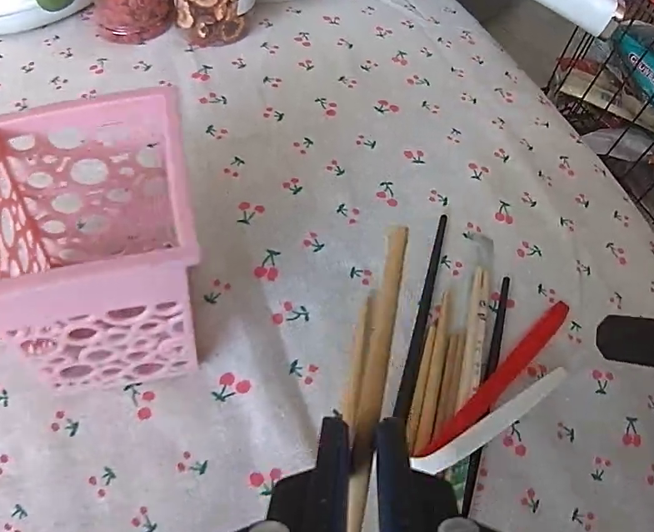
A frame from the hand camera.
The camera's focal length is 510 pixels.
### Depth to the pink holey plastic basket seen at <84, 248>, please. No need to be exact.
approximately 22 cm

### Work out how far the spot at <455, 211> is from the camera's viewpoint. No need to be exact.
approximately 30 cm

### Please compare the spot at <288, 438> and the spot at <440, 112> and say which is nearer to the camera.
the spot at <288, 438>

